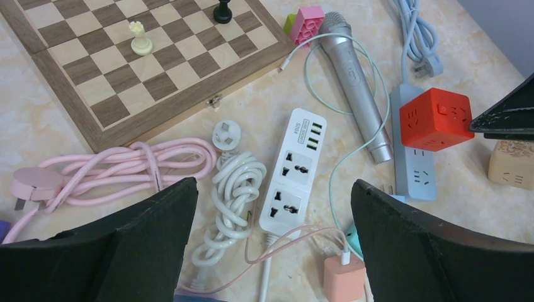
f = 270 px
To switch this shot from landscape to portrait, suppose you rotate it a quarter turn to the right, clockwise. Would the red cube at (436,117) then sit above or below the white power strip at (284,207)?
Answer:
Below.
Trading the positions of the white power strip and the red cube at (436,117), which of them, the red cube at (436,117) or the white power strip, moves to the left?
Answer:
The red cube.
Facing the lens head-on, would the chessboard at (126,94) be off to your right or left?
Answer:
Right.
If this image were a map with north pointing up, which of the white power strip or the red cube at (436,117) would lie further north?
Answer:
The red cube.
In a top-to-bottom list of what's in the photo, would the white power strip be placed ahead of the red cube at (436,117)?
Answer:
No.
